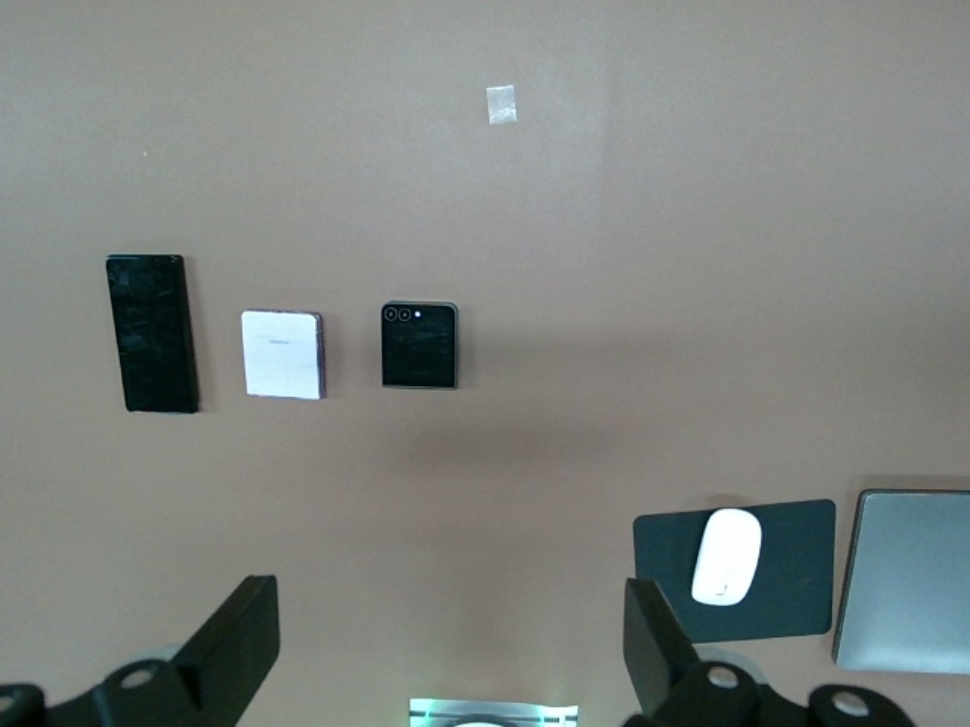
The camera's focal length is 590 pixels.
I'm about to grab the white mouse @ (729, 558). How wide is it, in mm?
Edge to edge, the white mouse @ (729, 558) spans 63 millimetres.

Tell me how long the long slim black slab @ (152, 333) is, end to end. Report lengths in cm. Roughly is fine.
Judging from the image, the long slim black slab @ (152, 333) is about 16 centimetres long.

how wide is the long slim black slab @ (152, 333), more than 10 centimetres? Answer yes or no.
no

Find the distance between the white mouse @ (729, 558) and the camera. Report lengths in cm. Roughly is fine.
The white mouse @ (729, 558) lies at roughly 61 centimetres from the camera.

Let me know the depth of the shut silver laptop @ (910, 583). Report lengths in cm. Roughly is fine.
Measured from the camera, the shut silver laptop @ (910, 583) is 61 centimetres away.

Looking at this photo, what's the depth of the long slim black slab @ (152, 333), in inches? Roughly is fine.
From the lens, the long slim black slab @ (152, 333) is about 22 inches away.

